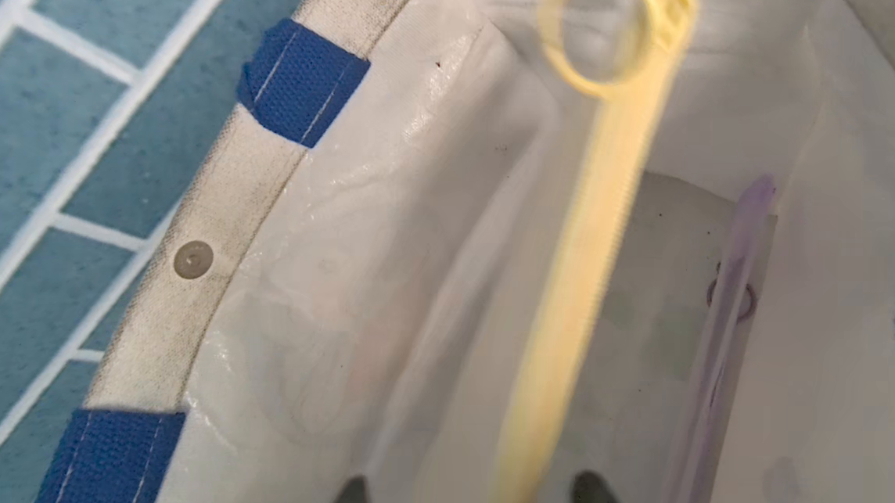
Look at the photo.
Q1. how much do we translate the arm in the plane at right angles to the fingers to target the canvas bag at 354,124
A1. 0.045 meters left, then 0.014 meters up

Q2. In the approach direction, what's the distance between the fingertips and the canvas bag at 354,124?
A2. ~0.125 meters

